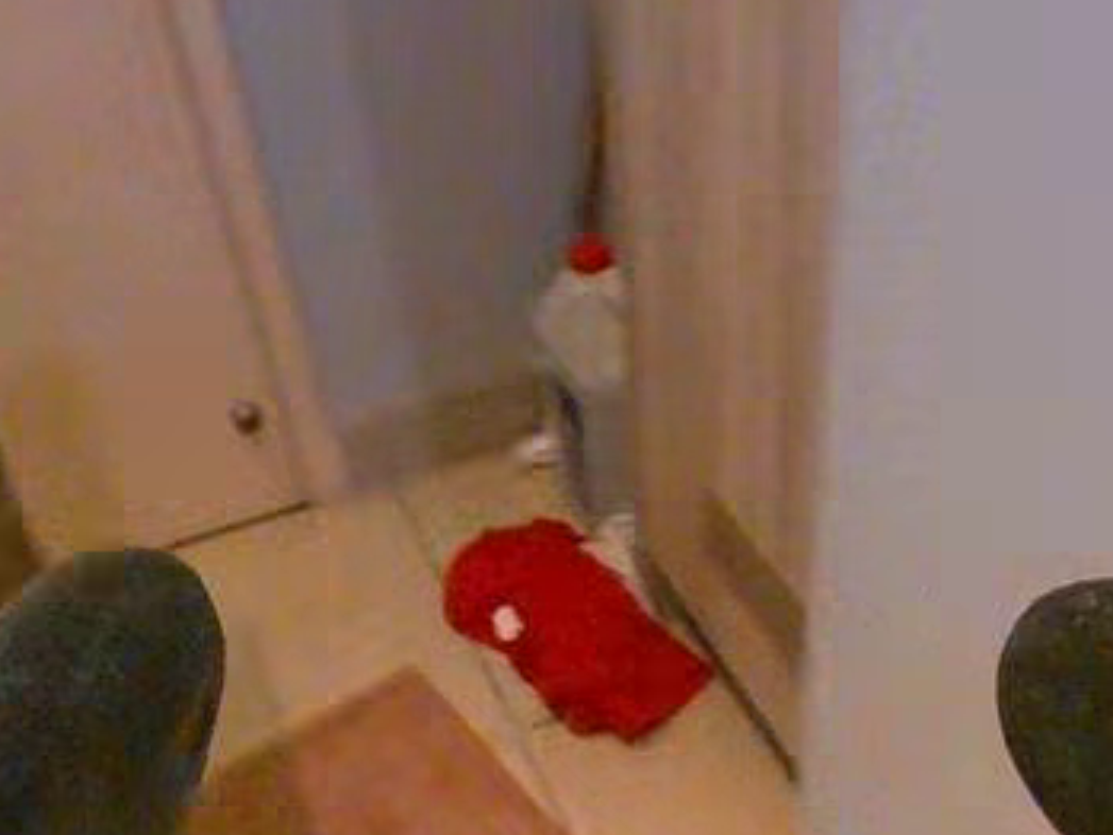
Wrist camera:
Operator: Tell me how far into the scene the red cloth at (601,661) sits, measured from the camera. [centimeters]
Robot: 104.6 cm.
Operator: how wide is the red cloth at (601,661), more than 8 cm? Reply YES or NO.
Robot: YES.
